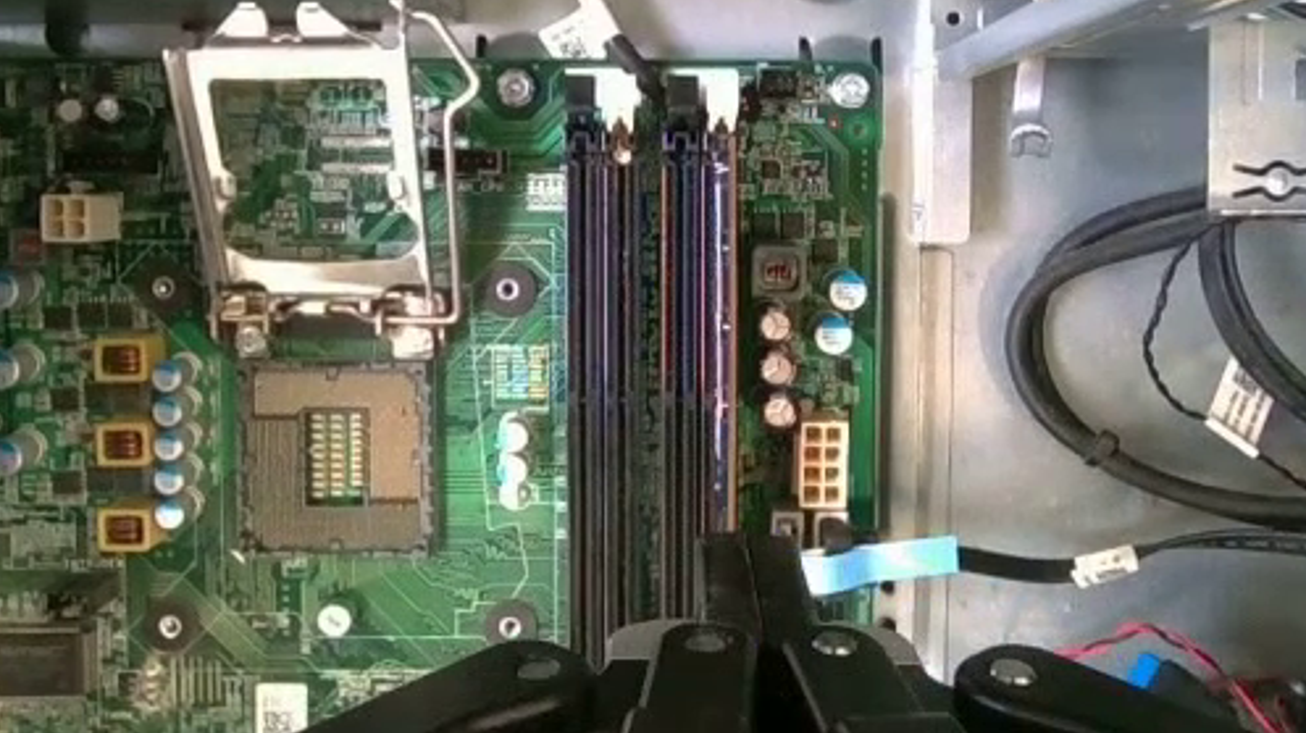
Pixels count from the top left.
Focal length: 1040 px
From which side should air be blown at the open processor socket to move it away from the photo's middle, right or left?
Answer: right
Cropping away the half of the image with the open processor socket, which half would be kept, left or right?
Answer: right
